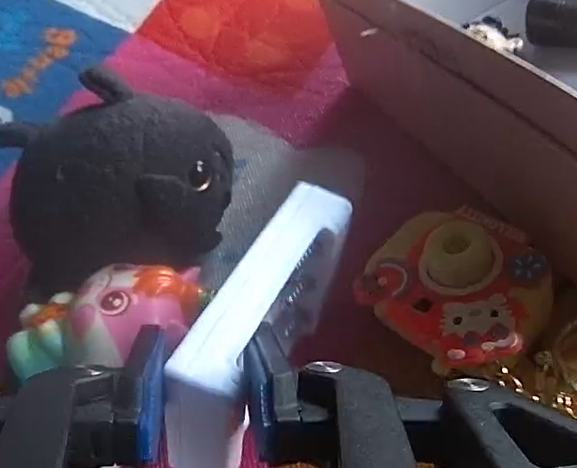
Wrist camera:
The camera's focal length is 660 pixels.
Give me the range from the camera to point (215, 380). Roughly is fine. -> About 0.13 m from the camera.
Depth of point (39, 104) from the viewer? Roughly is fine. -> Somewhere near 0.32 m.
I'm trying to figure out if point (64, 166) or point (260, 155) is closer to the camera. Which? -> Point (64, 166), by the look of it.
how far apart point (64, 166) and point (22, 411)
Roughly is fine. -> Straight line: 0.15 m.
